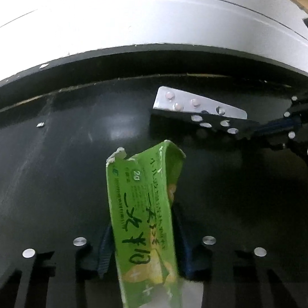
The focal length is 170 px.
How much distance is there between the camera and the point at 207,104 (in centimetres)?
18.5

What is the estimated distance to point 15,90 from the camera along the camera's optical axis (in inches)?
6.53

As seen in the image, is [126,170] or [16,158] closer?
[126,170]

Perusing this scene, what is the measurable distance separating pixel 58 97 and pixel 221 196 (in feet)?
0.781

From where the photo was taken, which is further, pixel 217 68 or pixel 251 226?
pixel 217 68

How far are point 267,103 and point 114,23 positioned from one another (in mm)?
260

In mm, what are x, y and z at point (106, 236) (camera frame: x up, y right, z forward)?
(-43, -25, 82)

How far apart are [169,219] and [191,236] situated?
0.017 m

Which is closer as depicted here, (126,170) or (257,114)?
(126,170)

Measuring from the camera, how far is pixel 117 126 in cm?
19.0

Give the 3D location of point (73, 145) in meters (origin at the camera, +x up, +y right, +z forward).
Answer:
(0.010, -0.087, 0.175)

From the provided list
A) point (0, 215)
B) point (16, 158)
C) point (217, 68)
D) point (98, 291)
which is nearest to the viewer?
point (98, 291)

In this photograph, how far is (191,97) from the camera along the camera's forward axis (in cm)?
18.5

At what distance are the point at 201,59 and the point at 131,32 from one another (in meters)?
0.097

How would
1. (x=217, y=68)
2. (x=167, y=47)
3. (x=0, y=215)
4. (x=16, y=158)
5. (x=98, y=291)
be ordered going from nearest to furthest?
(x=98, y=291), (x=0, y=215), (x=16, y=158), (x=167, y=47), (x=217, y=68)

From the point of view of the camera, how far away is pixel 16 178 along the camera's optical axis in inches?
5.82

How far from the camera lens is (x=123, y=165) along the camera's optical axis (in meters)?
0.106

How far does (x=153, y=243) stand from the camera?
0.097 m

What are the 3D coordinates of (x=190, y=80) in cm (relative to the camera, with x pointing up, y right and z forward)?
(10.8, 5.4, 23.6)

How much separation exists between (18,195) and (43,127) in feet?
0.294

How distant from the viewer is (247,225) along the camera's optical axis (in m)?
0.144

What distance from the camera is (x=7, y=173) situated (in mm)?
149

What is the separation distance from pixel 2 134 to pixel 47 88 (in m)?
0.094
